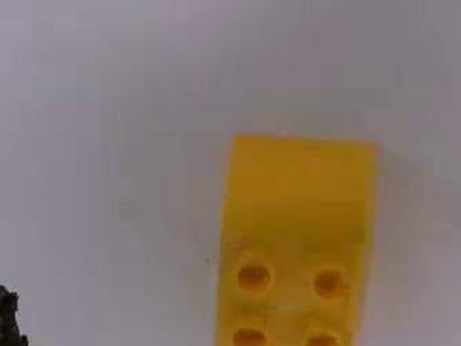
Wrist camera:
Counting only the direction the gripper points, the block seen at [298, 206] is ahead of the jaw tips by 0.019 metres.
